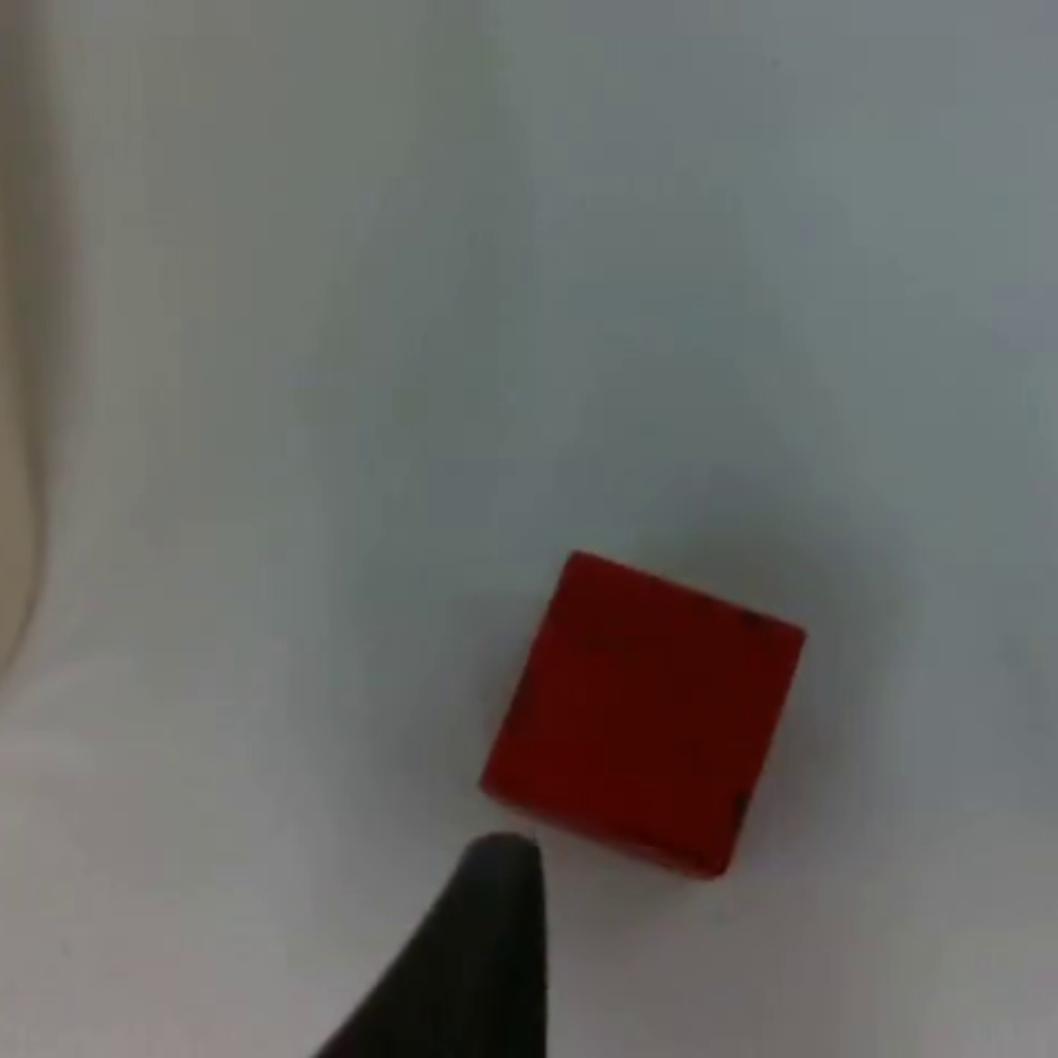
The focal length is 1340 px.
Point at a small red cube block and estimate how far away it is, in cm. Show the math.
Location: (651, 695)
Edges: (600, 838), (687, 589)
Size in pixels = sqrt((687 - 600)^2 + (838 - 589)^2) = 264 px
True size: about 5.1 cm
Depth = focal length * true size / size in pixels = 1340 * 5.1 / 264 = 25.9 cm
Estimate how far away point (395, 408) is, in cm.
32.5
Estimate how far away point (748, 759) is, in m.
0.252
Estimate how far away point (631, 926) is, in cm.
28.8
